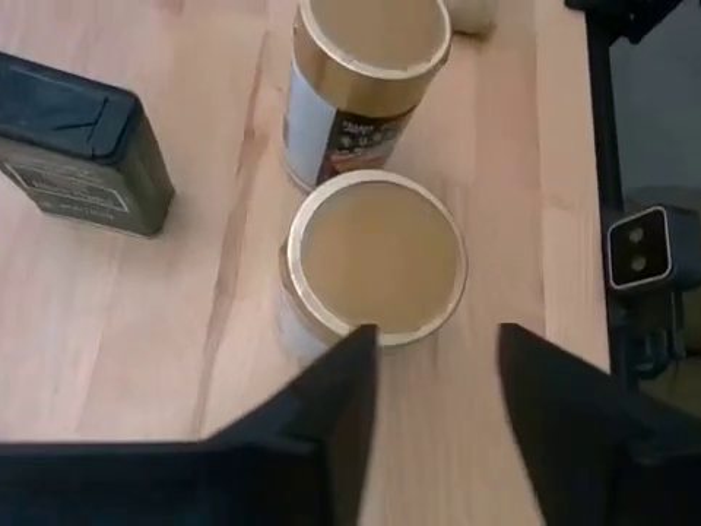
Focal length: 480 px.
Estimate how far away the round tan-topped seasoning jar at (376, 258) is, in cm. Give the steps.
Real size ≈ 5.9 cm
Opposite edges: (281, 274), (461, 244)
Size in the image = √((461 - 281)² + (274 - 244)²) = 182 px
Distance = focal length · real size / size in the image = 480 · 5.9 / 182 = 15.6 cm
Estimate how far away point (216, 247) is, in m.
0.247
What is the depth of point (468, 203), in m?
0.294
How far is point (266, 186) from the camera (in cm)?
26.3
